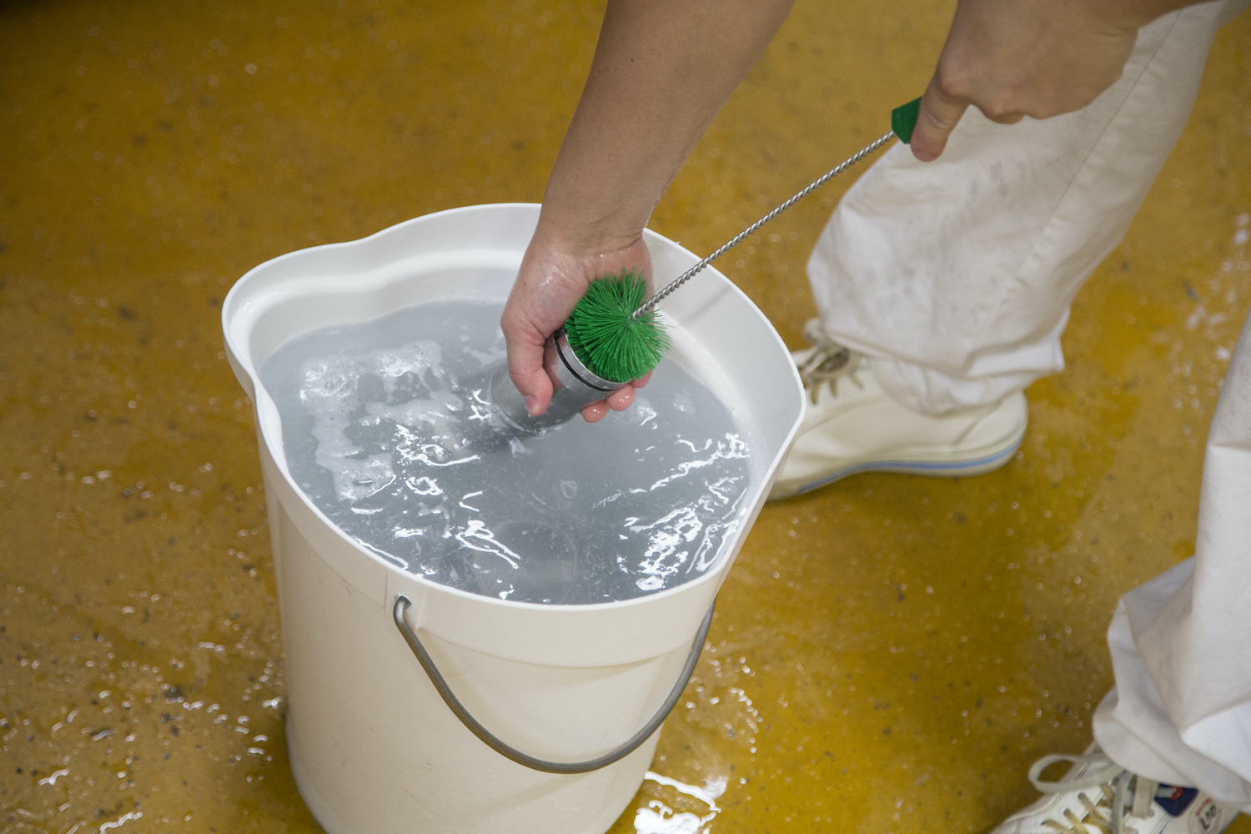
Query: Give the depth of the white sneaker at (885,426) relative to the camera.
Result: Depth: 1128 mm.
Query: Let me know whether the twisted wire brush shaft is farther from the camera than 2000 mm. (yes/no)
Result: No.
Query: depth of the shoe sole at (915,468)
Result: It's 1158 mm away.
